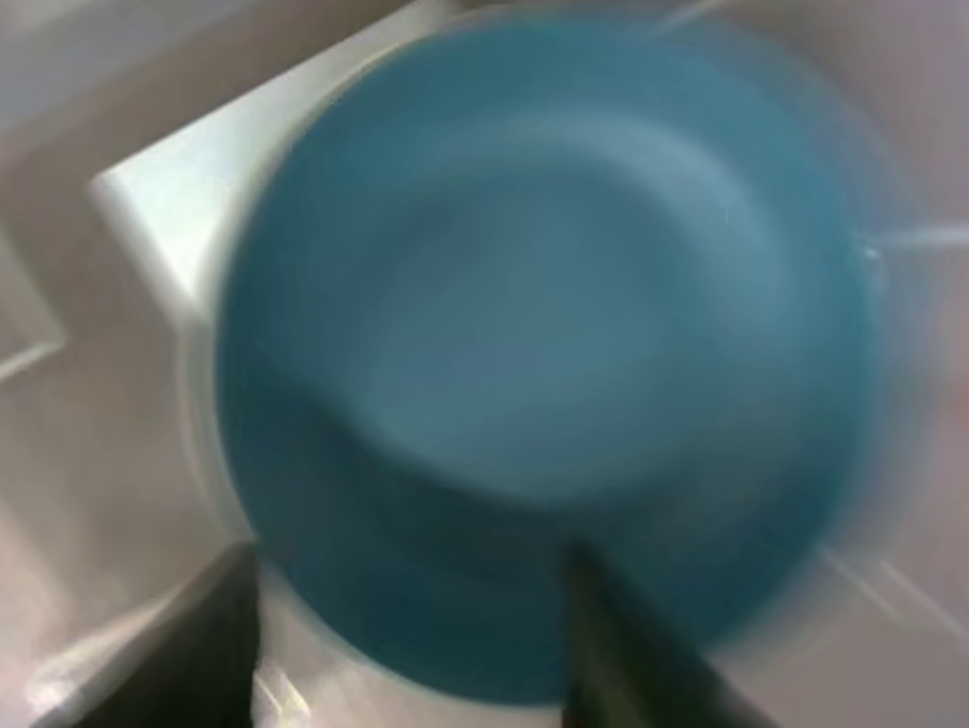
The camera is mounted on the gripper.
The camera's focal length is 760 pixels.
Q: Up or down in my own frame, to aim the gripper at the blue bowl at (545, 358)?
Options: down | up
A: down
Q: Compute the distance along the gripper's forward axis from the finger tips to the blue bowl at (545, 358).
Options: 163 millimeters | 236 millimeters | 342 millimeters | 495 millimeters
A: 163 millimeters
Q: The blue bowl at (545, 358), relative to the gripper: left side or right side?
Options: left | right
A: right
